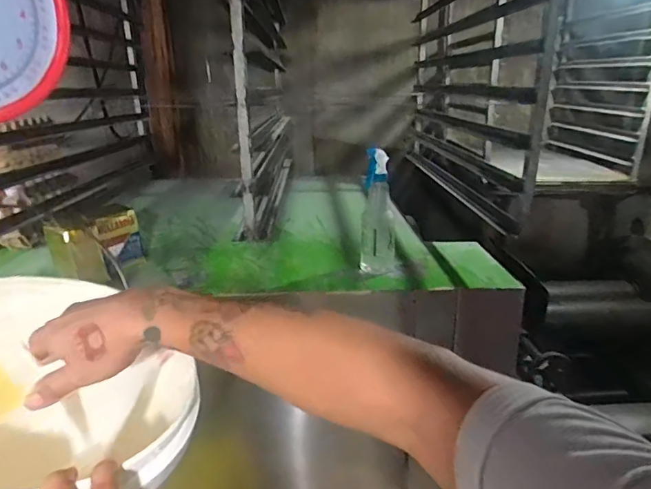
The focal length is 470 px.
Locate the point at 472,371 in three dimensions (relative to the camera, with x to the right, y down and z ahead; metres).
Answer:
(0.100, 0.086, 0.320)

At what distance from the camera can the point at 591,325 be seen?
1334 mm

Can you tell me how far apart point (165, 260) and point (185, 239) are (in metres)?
0.142

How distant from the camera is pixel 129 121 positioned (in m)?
1.632

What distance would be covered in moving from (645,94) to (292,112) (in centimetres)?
123.6

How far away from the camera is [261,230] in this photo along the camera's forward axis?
863 millimetres

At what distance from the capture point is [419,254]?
3.373 feet

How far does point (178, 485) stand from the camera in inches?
41.91

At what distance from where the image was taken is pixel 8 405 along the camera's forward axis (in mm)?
504

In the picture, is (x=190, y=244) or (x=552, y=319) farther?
(x=552, y=319)

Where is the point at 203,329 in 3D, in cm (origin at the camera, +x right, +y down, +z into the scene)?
(-9.5, 6.6, 36.8)

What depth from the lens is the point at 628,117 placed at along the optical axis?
138.2 cm

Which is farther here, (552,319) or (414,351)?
(552,319)

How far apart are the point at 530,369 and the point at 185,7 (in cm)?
172.1

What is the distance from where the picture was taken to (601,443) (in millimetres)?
255

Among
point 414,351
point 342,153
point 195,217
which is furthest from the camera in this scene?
point 342,153

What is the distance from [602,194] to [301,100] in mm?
1121

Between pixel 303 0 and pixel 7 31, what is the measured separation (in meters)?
1.326

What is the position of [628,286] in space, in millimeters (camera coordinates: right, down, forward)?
(907, 125, 1401)

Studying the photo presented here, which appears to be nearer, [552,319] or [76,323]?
[76,323]

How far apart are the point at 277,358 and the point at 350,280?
578 millimetres

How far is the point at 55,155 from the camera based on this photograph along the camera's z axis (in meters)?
1.258

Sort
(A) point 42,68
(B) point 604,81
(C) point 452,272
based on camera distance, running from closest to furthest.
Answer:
(A) point 42,68 < (C) point 452,272 < (B) point 604,81
